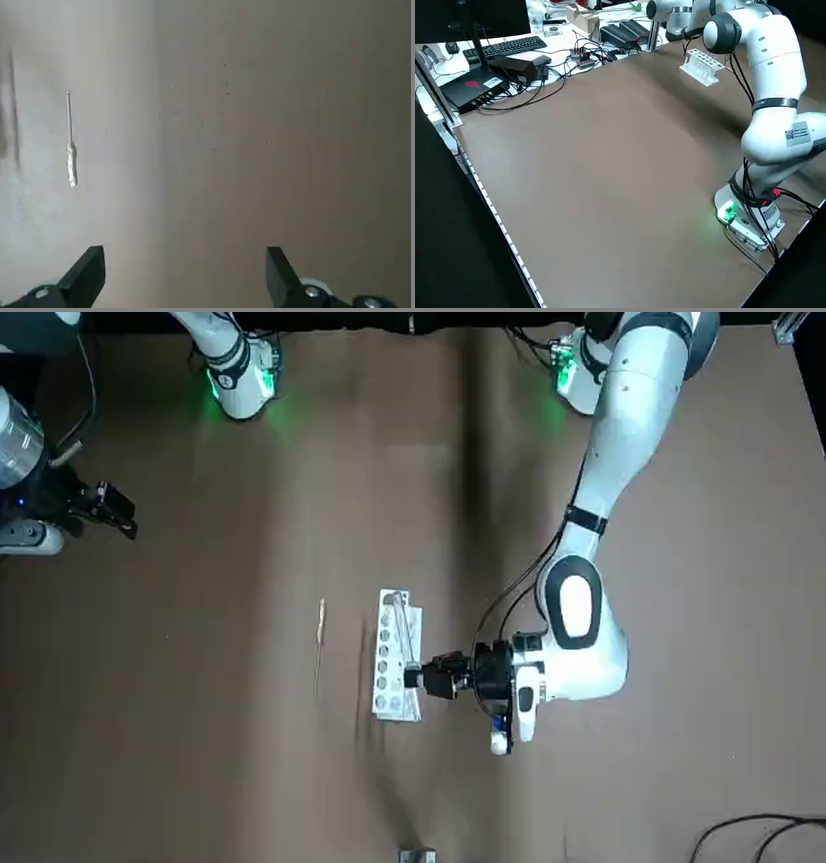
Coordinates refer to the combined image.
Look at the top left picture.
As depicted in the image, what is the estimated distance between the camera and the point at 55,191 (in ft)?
1.87

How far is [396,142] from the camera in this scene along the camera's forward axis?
1.876ft

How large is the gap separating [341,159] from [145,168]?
410mm

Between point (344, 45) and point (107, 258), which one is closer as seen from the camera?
point (344, 45)

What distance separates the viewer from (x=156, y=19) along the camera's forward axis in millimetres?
531

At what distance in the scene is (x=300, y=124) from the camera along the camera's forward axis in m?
0.56

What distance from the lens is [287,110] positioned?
56.0 centimetres

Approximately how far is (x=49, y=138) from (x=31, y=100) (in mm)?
85

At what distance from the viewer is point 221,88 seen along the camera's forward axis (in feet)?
1.81

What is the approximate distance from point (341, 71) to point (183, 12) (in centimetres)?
33.8

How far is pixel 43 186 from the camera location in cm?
56.7

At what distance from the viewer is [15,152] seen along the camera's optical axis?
0.56m

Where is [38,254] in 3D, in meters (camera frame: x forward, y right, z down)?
(0.585, -0.362, 0.219)

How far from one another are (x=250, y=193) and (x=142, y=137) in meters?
0.25

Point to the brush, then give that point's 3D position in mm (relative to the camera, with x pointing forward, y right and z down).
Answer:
[70, 152], at (559, -279, -2)

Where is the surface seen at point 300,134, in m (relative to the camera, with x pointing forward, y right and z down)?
(0.566, 0.197, -0.042)

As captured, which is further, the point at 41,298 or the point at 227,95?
the point at 227,95

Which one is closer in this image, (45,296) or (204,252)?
(45,296)
